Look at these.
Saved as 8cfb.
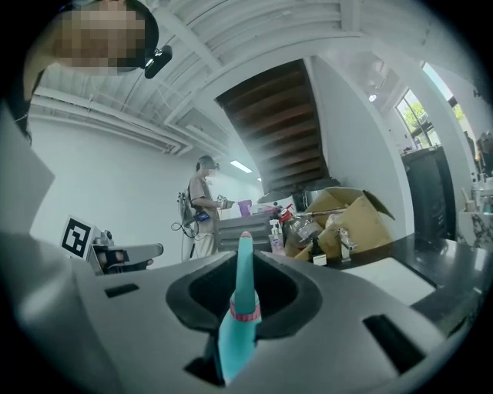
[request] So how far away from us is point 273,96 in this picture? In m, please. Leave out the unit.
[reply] 1.27
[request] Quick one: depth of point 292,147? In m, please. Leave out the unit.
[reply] 1.78
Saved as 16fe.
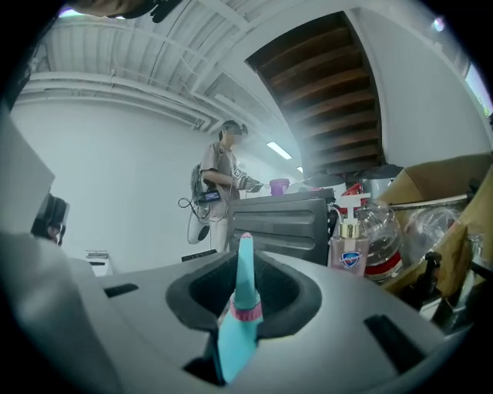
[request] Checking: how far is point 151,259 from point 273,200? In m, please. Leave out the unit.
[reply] 1.73
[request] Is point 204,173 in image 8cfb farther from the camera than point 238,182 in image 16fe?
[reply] Yes
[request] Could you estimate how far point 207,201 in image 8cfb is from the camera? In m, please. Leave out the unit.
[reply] 1.08
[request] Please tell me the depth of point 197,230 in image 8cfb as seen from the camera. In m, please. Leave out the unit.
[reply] 1.08
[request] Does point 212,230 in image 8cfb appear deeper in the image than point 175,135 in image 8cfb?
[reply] No
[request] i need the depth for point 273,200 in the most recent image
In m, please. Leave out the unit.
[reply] 0.46
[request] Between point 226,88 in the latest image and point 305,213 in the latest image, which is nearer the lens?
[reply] point 305,213 in the latest image
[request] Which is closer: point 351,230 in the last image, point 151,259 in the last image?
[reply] point 351,230 in the last image
